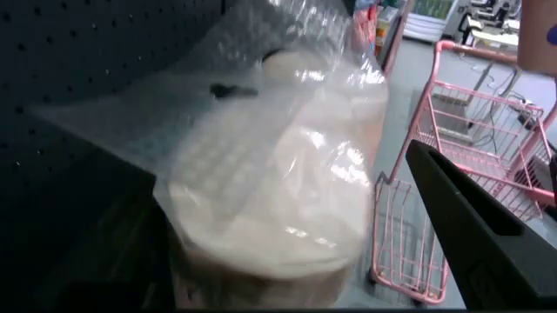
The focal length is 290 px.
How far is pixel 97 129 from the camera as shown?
1.080 ft

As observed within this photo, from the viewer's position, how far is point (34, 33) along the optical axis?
248 millimetres

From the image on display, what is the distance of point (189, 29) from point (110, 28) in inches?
5.38

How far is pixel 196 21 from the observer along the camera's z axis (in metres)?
0.435

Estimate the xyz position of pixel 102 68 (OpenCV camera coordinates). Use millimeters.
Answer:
(-199, -105, 317)

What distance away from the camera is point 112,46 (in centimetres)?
32.0

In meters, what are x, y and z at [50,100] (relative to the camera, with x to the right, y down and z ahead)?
(-0.224, -0.060, 0.276)

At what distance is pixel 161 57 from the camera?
1.286 feet

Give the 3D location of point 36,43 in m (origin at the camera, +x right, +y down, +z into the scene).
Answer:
(-0.217, -0.105, 0.251)

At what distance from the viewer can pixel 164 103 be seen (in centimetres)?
40.7

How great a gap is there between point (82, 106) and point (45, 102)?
1.50 inches

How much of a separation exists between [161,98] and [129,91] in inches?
2.03

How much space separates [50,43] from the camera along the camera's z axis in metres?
0.263

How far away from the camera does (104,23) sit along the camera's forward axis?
30.3 cm

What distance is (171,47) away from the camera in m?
0.404

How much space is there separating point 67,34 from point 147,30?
0.333 feet
